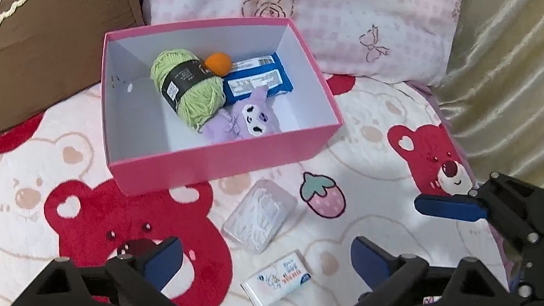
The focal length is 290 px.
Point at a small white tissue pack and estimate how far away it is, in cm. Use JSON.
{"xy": [279, 280], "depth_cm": 31.1}
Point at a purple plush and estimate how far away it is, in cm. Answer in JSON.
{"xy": [244, 122], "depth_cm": 36.1}
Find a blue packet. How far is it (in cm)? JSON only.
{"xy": [257, 80], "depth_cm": 41.3}
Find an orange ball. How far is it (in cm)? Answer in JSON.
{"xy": [218, 63], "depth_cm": 37.0}
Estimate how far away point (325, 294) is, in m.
0.328
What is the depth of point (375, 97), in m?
0.481
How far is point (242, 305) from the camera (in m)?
0.306
